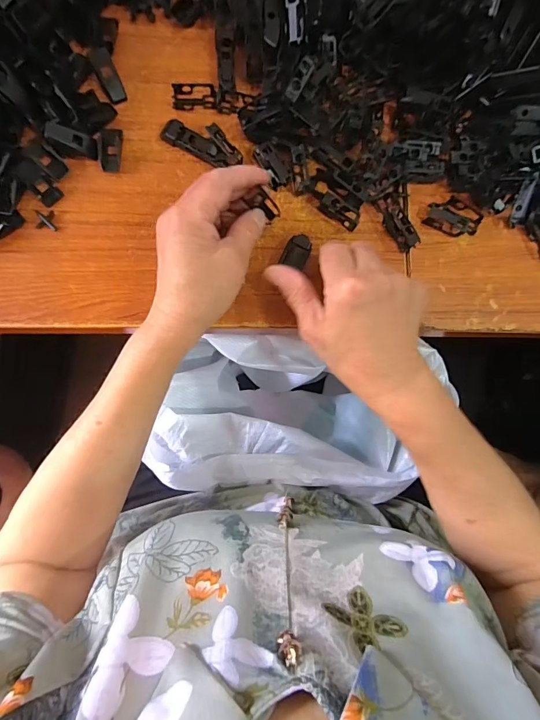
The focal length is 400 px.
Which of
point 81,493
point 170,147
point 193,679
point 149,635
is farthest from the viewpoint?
point 170,147

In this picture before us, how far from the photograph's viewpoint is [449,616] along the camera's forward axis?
223 millimetres

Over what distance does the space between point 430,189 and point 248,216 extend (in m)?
0.186

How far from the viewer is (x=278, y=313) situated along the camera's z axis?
35.5 cm

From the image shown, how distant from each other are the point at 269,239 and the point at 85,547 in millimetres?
293

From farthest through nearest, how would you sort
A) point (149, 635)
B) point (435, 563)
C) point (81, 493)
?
point (81, 493), point (435, 563), point (149, 635)

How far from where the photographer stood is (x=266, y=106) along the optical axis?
35.6 cm

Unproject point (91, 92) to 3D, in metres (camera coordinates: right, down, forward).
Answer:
(-0.160, -0.240, 0.362)

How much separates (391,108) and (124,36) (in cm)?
26.1

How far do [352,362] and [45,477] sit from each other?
245 millimetres

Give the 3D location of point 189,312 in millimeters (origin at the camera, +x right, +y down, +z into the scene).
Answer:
(-59, -35, 297)

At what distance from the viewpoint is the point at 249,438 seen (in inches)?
17.61

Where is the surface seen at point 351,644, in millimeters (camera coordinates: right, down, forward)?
(41, 142, 202)

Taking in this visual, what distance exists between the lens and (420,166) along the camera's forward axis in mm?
365

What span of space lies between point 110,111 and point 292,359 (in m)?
0.290

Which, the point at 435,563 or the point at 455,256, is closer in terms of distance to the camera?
the point at 435,563

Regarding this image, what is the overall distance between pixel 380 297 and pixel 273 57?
0.254 meters

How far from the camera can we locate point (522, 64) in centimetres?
34.8

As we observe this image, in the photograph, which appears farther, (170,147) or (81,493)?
(170,147)

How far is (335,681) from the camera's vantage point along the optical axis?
0.179 meters

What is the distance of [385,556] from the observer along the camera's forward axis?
265 millimetres

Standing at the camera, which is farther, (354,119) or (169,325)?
(354,119)

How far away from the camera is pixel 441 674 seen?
0.196 metres
